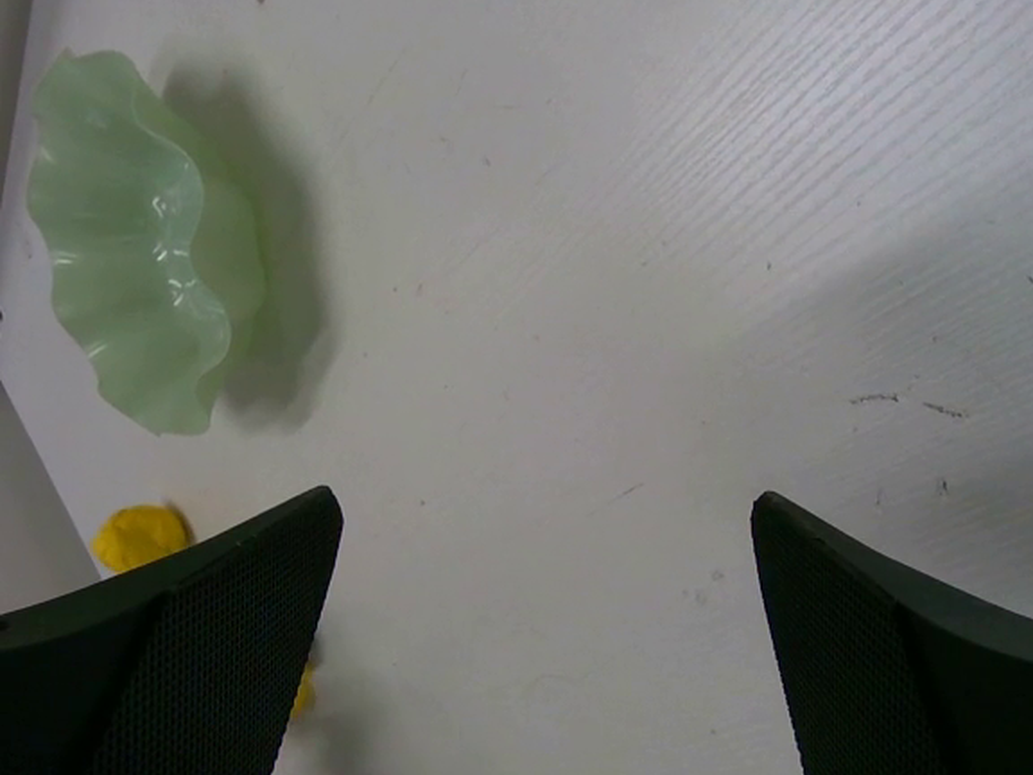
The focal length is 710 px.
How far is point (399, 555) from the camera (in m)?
0.435
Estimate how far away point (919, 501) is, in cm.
23.7
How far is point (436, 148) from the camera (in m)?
0.323
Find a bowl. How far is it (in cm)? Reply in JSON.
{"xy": [140, 212], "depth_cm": 48.0}
